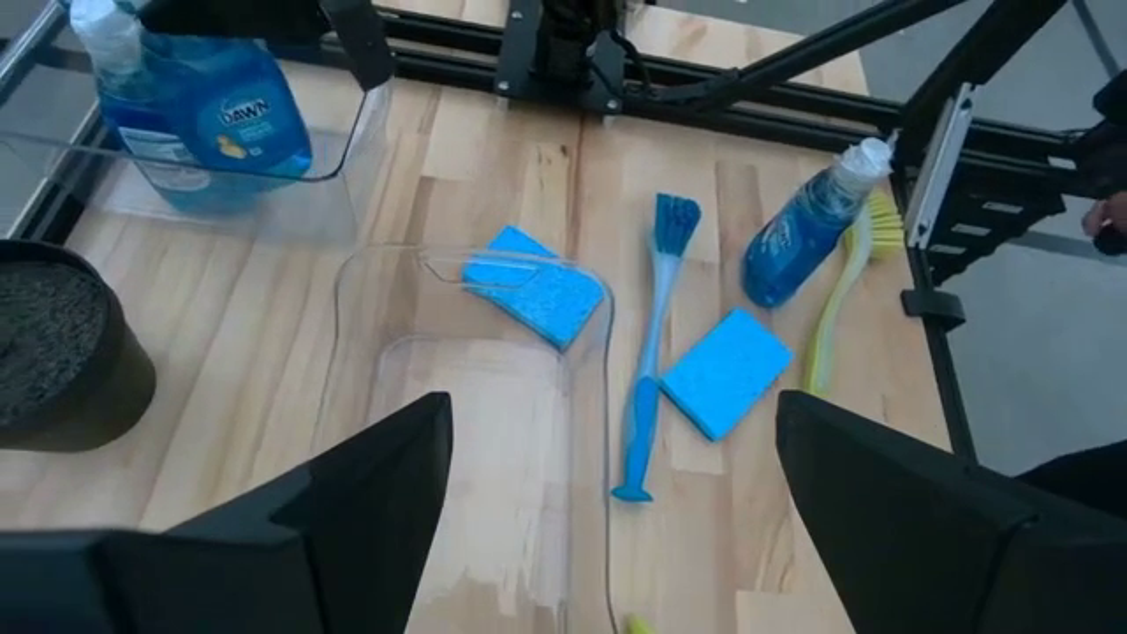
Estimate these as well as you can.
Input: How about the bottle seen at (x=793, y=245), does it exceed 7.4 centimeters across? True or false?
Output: False
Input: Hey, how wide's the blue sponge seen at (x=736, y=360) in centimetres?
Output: 6.3 centimeters
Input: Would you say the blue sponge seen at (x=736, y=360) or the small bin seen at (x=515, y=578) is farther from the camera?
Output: The blue sponge
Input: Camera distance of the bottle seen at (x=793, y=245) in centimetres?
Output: 44.1 centimeters
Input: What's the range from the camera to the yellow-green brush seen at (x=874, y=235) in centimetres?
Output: 52.7 centimeters
